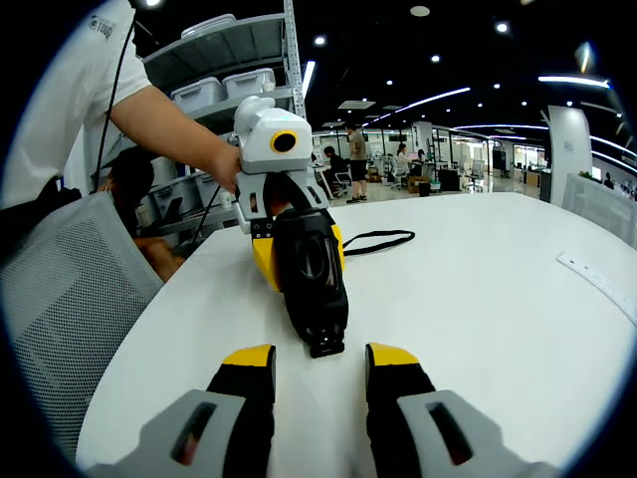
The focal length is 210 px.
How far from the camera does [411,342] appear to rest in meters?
0.129

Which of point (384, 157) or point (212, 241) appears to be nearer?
point (212, 241)

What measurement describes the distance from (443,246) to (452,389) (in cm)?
21.3

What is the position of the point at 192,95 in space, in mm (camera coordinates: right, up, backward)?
(-711, 838, -768)

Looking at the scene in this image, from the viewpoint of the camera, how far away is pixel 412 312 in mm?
158

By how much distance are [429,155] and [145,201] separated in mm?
5704

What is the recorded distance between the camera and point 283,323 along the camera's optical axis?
16.8 cm

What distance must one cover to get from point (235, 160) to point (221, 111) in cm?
81.7

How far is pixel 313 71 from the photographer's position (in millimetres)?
2474

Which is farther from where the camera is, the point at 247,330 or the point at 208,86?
the point at 208,86

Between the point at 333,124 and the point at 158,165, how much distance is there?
4871 millimetres

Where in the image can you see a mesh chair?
(71, 299)

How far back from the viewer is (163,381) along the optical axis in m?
0.102

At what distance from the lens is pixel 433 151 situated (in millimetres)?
4508

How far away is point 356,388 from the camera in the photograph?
104 mm

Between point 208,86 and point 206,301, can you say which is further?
point 208,86

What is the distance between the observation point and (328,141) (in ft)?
17.360

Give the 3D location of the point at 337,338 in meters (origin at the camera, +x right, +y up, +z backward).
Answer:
(0.011, -0.060, -0.130)
